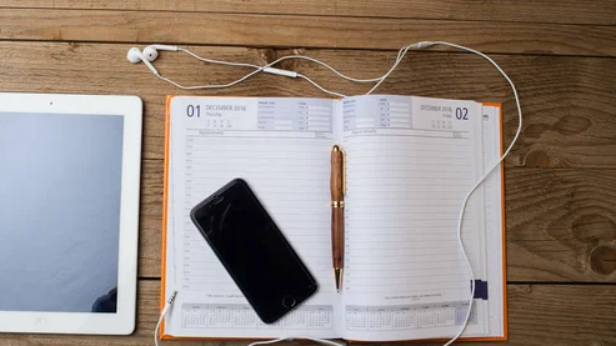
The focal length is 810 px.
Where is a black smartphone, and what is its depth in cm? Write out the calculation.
Pixel: (254, 251)
Edges: (214, 194), (294, 307)
Span in the image = sqrt((294 - 214)^2 + (307 - 194)^2) = 138 px
Actual span: about 13.9 cm
Depth = focal length * actual span / span in the image = 810 * 13.9 / 138 = 81.6 cm
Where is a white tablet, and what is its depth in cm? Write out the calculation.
Pixel: (45, 215)
Edges: (35, 330), (55, 95)
Span in the image = sqrt((55 - 35)^2 + (330 - 95)^2) = 236 px
Actual span: about 23.7 cm
Depth = focal length * actual span / span in the image = 810 * 23.7 / 236 = 81.3 cm
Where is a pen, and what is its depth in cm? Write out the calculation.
Pixel: (337, 211)
Edges: (337, 145), (337, 291)
Span in the image = 291 - 145 = 146 px
Actual span: about 14.5 cm
Depth = focal length * actual span / span in the image = 810 * 14.5 / 146 = 80.4 cm
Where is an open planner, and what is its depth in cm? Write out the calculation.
Pixel: (379, 212)
Edges: (164, 197), (501, 227)
Span in the image = sqrt((501 - 164)^2 + (227 - 197)^2) = 338 px
Actual span: about 34.1 cm
Depth = focal length * actual span / span in the image = 810 * 34.1 / 338 = 81.7 cm
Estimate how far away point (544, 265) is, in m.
0.829
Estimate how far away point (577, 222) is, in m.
0.836
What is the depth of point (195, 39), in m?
0.841
